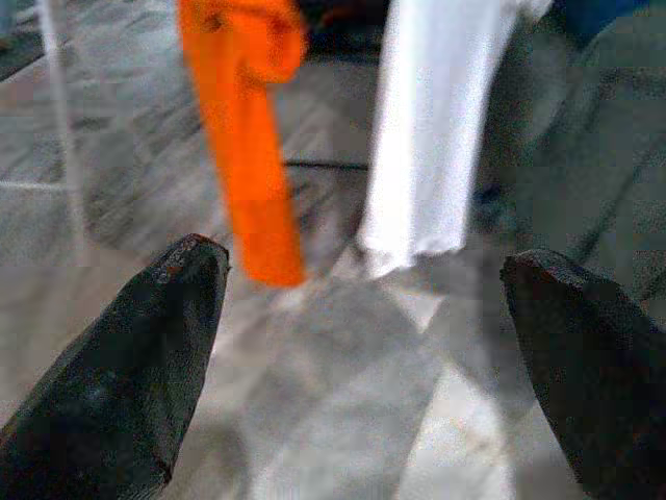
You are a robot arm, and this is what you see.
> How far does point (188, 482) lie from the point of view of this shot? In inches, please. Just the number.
25.9
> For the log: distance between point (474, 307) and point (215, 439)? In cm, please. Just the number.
55.2
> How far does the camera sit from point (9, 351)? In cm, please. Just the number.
80.8
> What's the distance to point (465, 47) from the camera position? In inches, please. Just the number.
20.9
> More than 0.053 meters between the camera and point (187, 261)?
Yes
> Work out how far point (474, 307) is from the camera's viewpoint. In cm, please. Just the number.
87.0
